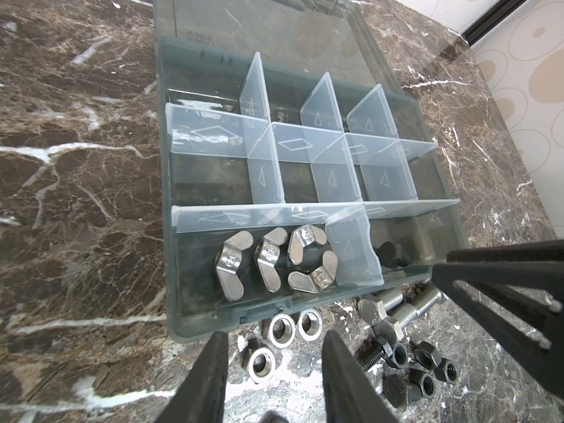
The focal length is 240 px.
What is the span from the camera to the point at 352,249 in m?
0.209

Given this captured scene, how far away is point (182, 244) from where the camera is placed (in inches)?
7.13

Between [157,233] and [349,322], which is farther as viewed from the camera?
[349,322]

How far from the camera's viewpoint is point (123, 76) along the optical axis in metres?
0.201

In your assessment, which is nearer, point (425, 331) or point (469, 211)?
point (425, 331)

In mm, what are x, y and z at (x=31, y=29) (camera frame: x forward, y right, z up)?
(180, -197, 134)

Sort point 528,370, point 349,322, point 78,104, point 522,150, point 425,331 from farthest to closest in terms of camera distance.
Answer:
1. point 522,150
2. point 425,331
3. point 349,322
4. point 78,104
5. point 528,370

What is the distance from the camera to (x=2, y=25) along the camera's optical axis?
0.172 metres

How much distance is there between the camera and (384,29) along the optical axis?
44.1 cm

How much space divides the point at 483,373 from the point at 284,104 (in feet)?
1.230

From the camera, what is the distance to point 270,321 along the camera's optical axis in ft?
0.606

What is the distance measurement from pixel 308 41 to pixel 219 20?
0.126 meters

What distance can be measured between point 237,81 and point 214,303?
0.183 m

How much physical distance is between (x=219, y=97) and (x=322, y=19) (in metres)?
0.242

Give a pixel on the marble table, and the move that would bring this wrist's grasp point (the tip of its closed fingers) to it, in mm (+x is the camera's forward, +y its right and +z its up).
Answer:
(48, 190), offset (62, -155, 64)

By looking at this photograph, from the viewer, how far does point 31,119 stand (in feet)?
0.537

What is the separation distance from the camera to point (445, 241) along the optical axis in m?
0.281

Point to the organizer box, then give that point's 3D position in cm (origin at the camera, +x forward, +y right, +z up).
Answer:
[173, 292], at (13.0, -6.0, -4.2)

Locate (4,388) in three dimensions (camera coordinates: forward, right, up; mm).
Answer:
(124, -150, -89)
